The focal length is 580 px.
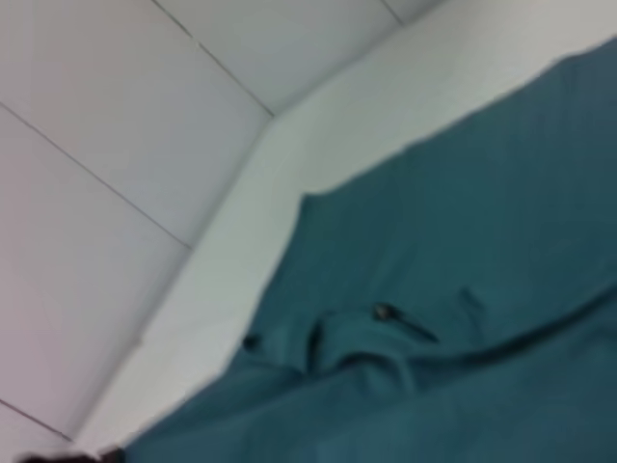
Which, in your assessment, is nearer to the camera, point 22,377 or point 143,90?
point 22,377

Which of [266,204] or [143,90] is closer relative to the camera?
[266,204]

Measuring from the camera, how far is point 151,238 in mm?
1081

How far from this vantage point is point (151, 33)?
1.175 m

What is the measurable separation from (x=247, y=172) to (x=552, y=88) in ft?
2.419

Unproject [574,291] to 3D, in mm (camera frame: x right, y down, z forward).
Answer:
(162, 36, 368)

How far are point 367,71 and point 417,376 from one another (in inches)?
28.07

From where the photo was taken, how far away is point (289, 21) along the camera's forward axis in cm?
110.8

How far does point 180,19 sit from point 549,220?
3.249 ft

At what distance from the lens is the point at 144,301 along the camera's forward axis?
1.041m

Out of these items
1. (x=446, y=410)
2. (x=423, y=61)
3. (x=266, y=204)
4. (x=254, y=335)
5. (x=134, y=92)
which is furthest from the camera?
(x=134, y=92)

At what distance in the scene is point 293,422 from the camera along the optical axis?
0.496 m

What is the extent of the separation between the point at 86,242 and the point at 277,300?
0.483 metres

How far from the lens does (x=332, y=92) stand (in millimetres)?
1109

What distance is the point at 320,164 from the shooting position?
88.5cm

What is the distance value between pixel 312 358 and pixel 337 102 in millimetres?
602

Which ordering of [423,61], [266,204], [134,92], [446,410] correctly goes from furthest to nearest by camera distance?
[134,92] > [266,204] > [423,61] > [446,410]

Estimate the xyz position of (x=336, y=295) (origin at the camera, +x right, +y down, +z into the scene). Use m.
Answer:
(0.023, 0.062, 0.582)

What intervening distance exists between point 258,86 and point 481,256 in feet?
2.980

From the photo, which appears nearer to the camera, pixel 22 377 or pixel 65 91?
pixel 22 377

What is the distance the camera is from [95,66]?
108.8cm

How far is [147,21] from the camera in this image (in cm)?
117.3

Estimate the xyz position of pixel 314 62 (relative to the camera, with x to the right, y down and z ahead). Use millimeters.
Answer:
(1, -340, 1161)
